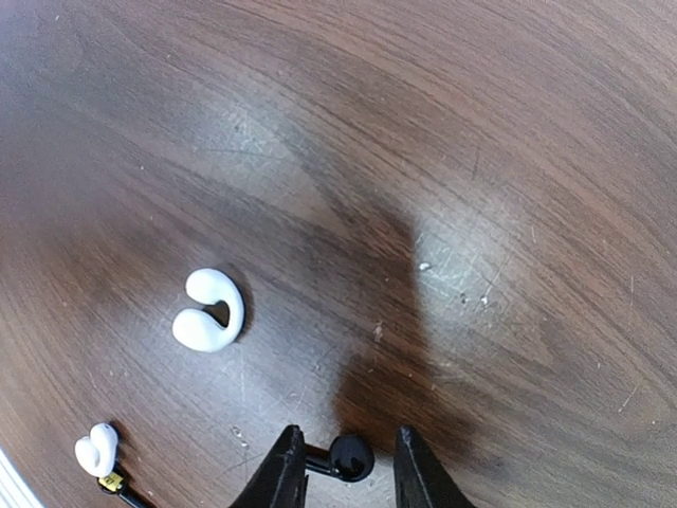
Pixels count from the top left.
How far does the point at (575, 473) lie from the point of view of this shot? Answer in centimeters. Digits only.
9.6

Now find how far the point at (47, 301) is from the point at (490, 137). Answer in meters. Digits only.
0.213

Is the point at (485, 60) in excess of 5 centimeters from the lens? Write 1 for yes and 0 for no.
1

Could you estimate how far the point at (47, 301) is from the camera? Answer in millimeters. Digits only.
140

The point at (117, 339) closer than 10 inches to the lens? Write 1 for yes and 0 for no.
1

